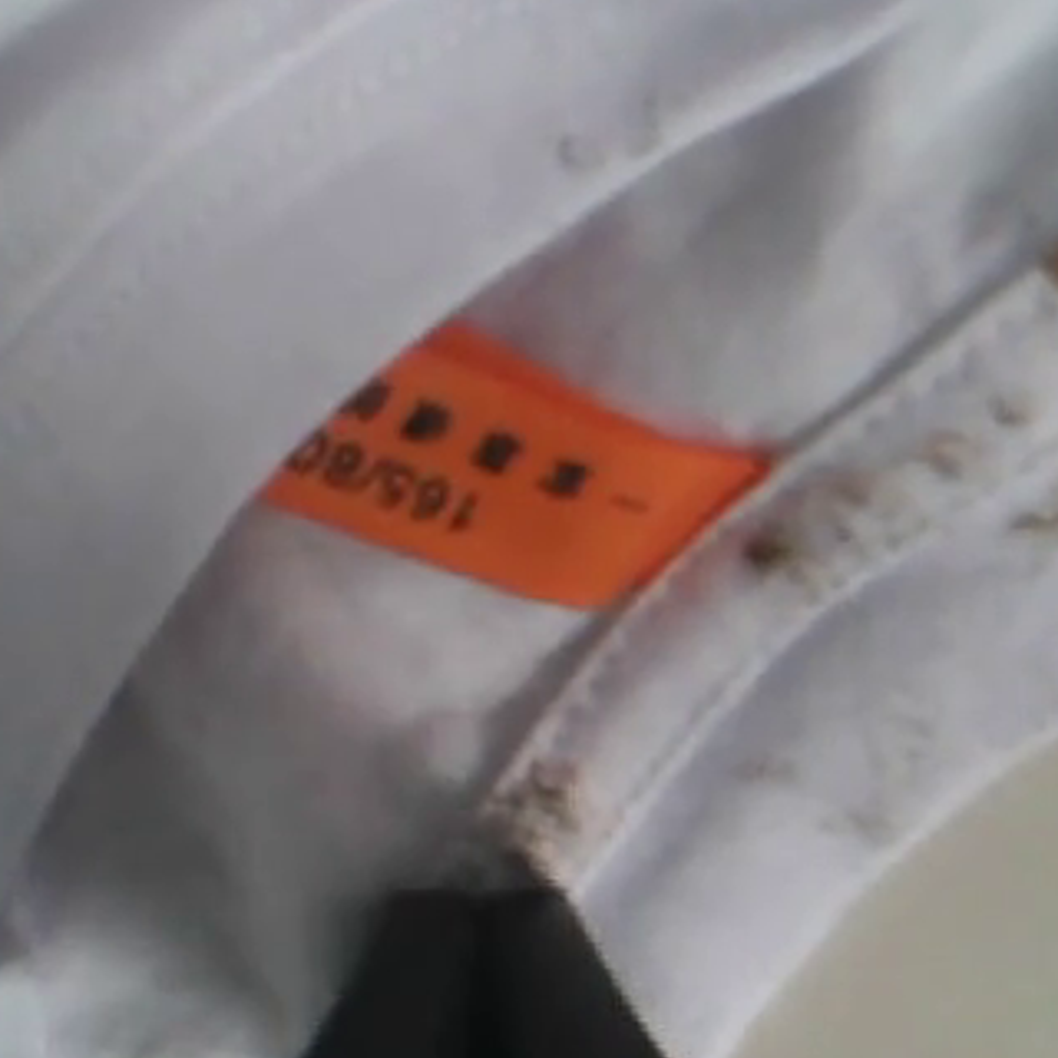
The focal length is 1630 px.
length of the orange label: 0.024 meters.
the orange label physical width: 0.015 meters.
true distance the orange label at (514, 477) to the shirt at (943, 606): 0.029 meters.
